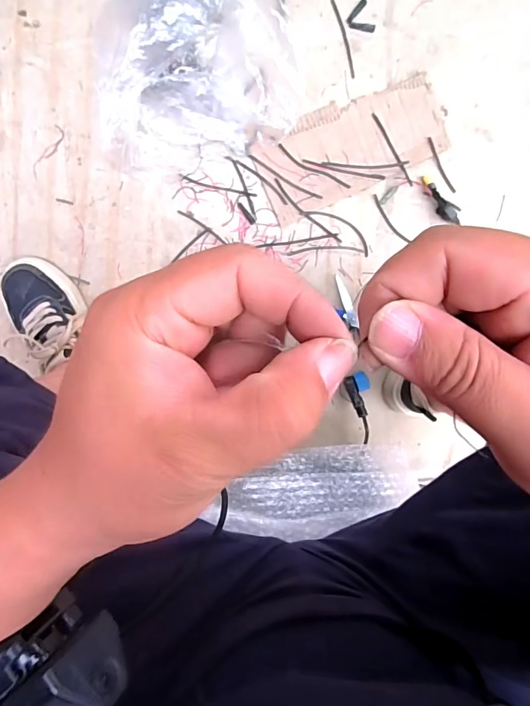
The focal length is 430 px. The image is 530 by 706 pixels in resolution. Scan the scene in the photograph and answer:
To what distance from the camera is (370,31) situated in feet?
2.104

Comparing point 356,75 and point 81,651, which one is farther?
point 356,75

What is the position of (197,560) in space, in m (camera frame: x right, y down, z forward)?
(-0.054, 0.165, 0.341)

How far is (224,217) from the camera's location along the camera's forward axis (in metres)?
0.665

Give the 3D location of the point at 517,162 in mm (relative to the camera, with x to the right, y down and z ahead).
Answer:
(408, -308, 692)

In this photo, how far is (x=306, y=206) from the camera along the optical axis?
26.21 inches

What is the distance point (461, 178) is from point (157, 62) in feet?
1.587

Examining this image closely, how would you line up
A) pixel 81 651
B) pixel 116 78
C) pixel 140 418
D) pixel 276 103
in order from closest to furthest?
pixel 140 418
pixel 81 651
pixel 116 78
pixel 276 103

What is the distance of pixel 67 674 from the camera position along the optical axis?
161mm

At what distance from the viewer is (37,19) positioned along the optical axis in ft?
1.977

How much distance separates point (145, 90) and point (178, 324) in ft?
1.922

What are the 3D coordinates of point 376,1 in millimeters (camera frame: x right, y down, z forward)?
(169, -532, 640)

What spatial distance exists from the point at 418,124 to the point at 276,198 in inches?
9.85

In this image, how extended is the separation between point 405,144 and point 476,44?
19.0 cm

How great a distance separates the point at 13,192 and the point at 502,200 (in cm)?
77.9

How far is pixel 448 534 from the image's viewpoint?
350 mm

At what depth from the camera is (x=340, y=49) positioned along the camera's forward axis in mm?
644

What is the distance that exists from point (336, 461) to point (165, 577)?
27.6 centimetres

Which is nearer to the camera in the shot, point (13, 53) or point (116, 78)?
point (116, 78)

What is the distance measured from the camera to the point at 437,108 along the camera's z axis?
670 mm

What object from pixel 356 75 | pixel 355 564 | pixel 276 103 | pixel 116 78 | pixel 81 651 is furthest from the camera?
pixel 356 75

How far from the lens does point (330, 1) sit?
0.633 meters

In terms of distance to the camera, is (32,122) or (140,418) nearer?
(140,418)
